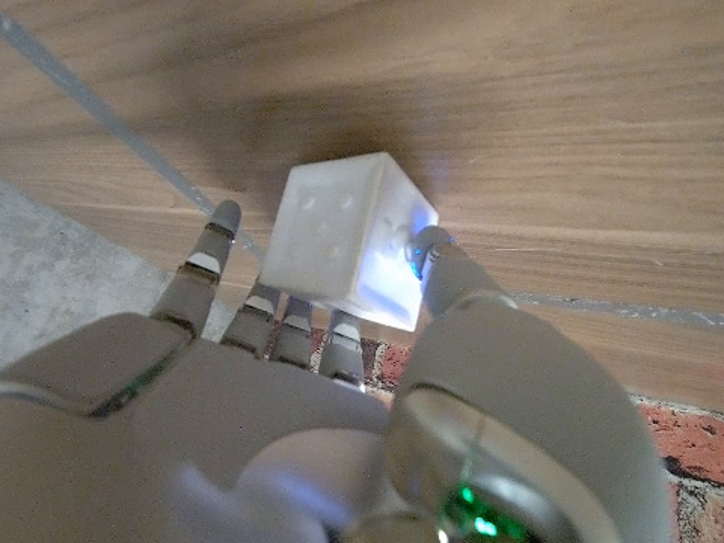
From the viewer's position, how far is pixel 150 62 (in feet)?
0.40

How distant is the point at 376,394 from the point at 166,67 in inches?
17.91

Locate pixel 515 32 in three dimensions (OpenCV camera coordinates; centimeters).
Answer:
(3.8, -5.5, 9.2)

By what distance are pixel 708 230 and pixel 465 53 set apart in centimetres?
11.7

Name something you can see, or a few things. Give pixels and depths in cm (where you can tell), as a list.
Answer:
- wooden table (557,136): 11.8 cm
- small white box (352,240)

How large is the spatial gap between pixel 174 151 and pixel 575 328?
0.29 meters

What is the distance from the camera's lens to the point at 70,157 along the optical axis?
20.1 centimetres

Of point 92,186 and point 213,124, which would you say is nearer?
point 213,124

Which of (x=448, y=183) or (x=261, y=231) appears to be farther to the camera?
(x=261, y=231)

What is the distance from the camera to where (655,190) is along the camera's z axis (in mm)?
130

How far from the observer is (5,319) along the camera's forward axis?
0.28 m

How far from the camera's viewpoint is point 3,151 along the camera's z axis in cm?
21.4

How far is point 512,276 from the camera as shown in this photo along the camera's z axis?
0.705ft

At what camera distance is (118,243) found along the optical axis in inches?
14.69

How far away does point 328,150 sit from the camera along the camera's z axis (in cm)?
14.2

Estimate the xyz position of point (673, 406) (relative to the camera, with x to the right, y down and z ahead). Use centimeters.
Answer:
(34.0, 13.9, 41.3)

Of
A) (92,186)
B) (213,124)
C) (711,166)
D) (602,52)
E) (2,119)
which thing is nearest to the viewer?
(602,52)

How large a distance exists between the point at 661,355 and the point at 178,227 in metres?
0.39
